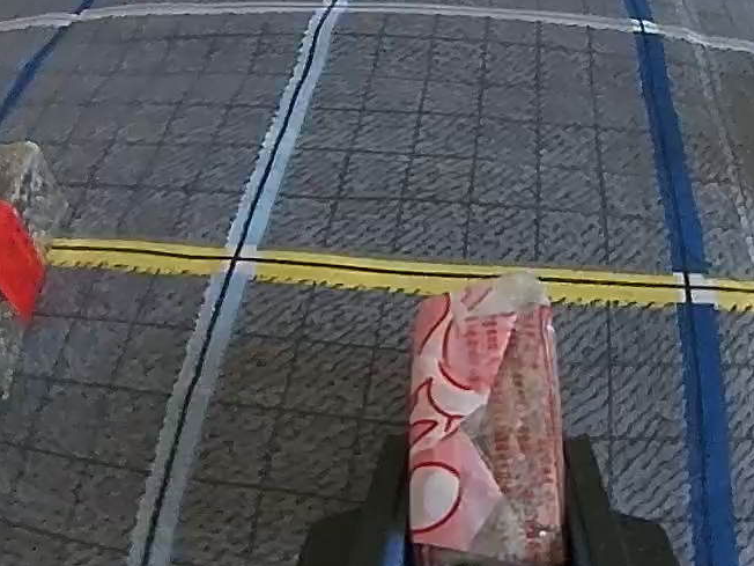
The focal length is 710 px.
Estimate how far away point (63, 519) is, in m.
0.116
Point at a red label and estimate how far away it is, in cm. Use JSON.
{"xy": [8, 256], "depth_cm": 13.4}
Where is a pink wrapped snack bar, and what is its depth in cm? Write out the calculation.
Pixel: (487, 396)
Opposite edges: (409, 445), (562, 441)
Size in the image = √((562 − 409)² + (445 − 441)²) = 153 px
Actual size ≈ 2.3 cm
Depth = focal length × actual size / size in the image = 710 × 2.3 / 153 = 10.7 cm
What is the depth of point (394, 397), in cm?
14.0
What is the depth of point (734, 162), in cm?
18.8
